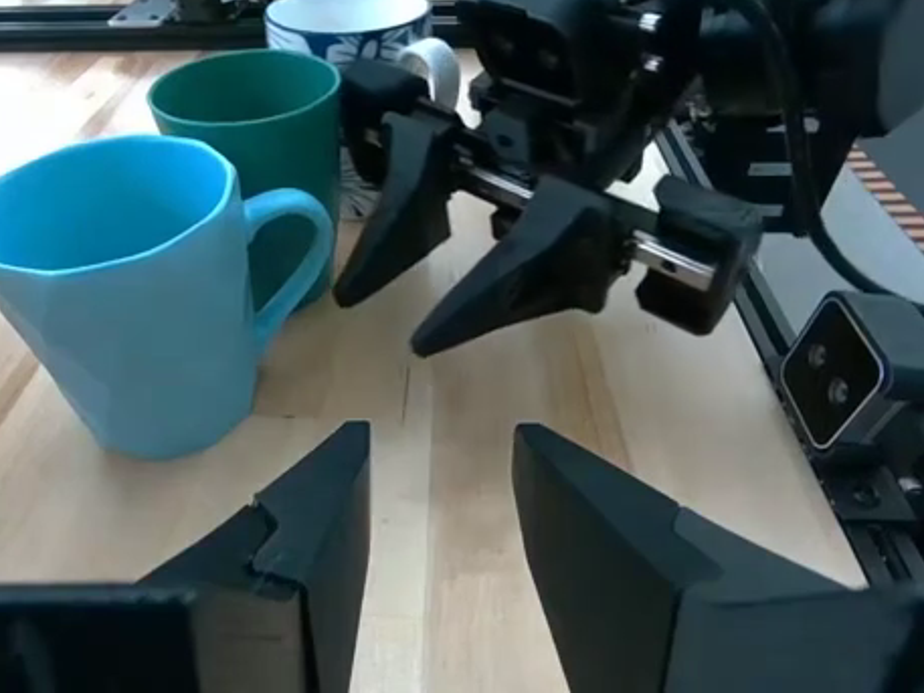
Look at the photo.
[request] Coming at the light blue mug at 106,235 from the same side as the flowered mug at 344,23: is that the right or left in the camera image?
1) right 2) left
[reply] 1
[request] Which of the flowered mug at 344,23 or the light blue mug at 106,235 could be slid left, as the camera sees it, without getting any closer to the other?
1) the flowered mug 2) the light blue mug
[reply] 2
